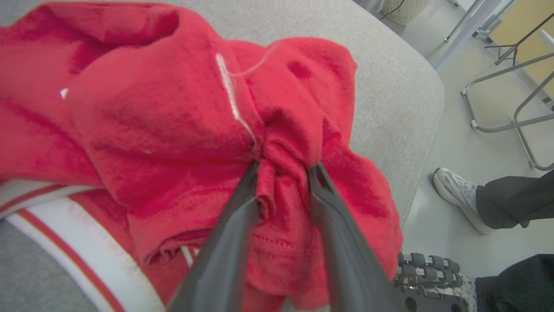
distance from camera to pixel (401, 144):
246 millimeters
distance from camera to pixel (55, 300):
83 millimeters
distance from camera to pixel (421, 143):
263 millimeters
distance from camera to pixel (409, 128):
268 millimeters
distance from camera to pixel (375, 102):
263 millimeters
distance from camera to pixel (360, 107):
241 millimeters
